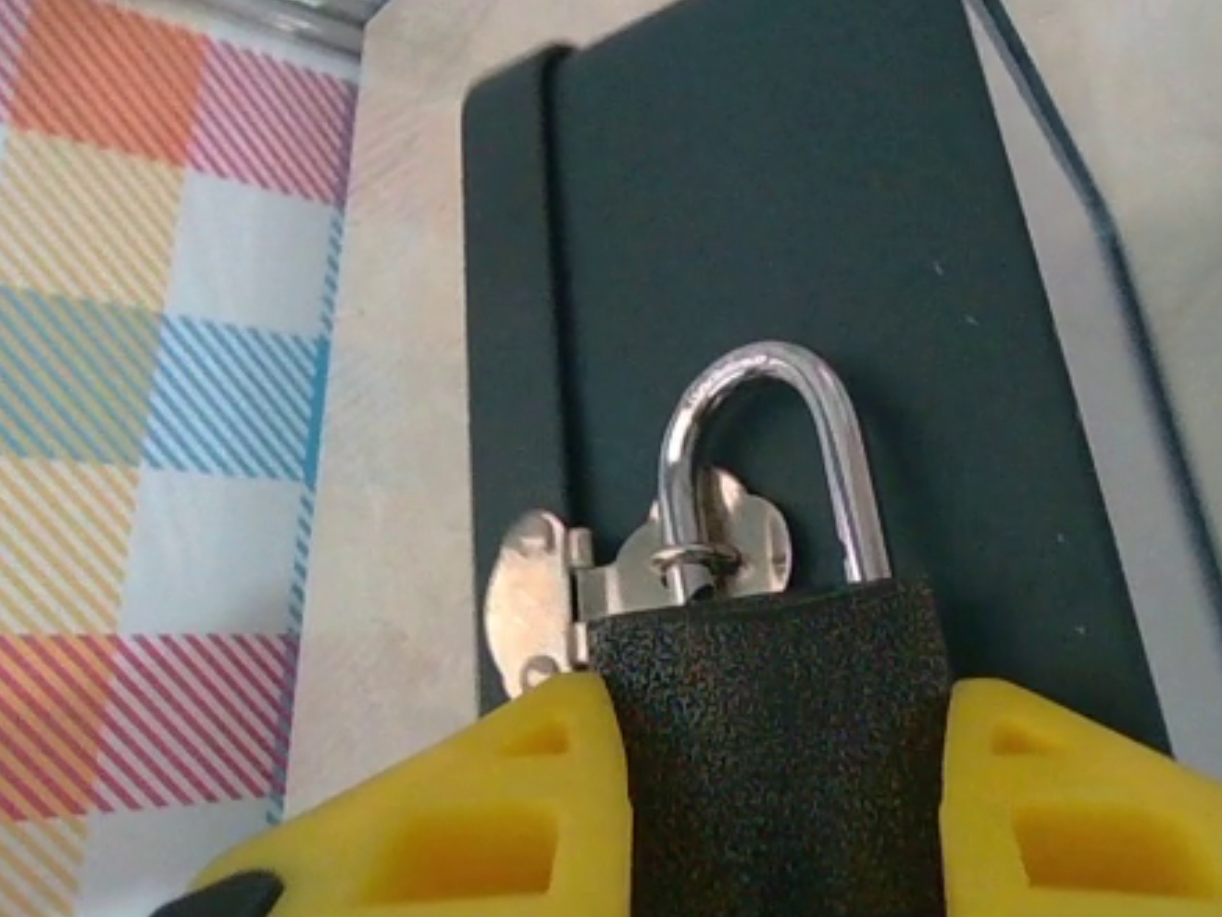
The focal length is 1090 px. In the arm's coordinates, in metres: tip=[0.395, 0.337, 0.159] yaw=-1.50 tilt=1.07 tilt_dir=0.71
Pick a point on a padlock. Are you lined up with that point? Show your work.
Padlock: pixel (770, 734)
Where the gripper would land if lowered vertically: (787, 748)
Gap right in the picture ≈ 0.004 m
Gap up in the picture ≈ 0.001 m
Picture right, in the arm's axes = (cos(yaw), sin(yaw)) = (cos(-1.50), sin(-1.50)) = (0.071, -0.997)
Picture up, in the arm's axes = (-sin(yaw), cos(yaw)) = (0.997, 0.071)
Move = gap right × picture right + gap up × picture up = 0.004 × (0.071, -0.997) + 0.001 × (0.997, 0.071) = (0.001, -0.004) m
Target = tip + move = (0.395, 0.337) + (0.001, -0.004) = (0.396, 0.333) m
Distance to move = √(0.001² + (-0.004)²) = 0.004 m
Lined up (within 0.02 m)? 0.004 < 0.02, so yes
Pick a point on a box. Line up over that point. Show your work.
Box: pixel (784, 223)
Where the gripper would land if lowered vertically: (787, 748)
Gap right in the picture ≈ -0.016 m
Gap up in the picture ≈ 0.059 m
Picture right, in the arm's axes = (cos(yaw), sin(yaw)) = (cos(-1.50), sin(-1.50)) = (0.071, -0.997)
Picture up, in the arm's axes = (-sin(yaw), cos(yaw)) = (0.997, 0.071)
Move = gap right × picture right + gap up × picture up = -0.016 × (0.071, -0.997) + 0.059 × (0.997, 0.071) = (0.058, 0.020) m
Target = tip + move = (0.395, 0.337) + (0.058, 0.020) = (0.453, 0.357) m
Distance to move = √(0.058² + 0.020²) = 0.061 m
Lined up to begin with (within 0.02 m)? 0.061 ≥ 0.02, so no
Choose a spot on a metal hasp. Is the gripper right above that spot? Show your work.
Metal hasp: pixel (592, 587)
Where the gripper would land if lowered vertically: (787, 748)
Gap right in the picture ≈ -0.037 m
Gap up in the picture ≈ 0.017 m
Picture right, in the arm's axes = (cos(yaw), sin(yaw)) = (cos(-1.50), sin(-1.50)) = (0.071, -0.997)
Picture up, in the arm's axes = (-sin(yaw), cos(yaw)) = (0.997, 0.071)
Move = gap right × picture right + gap up × picture up = -0.037 × (0.071, -0.997) + 0.017 × (0.997, 0.071) = (0.014, 0.038) m
Target = tip + move = (0.395, 0.337) + (0.014, 0.038) = (0.409, 0.375) m
Distance to move = √(0.014² + 0.038²) = 0.040 m
Lined up (within 0.02 m)? 0.040 ≥ 0.02, so no
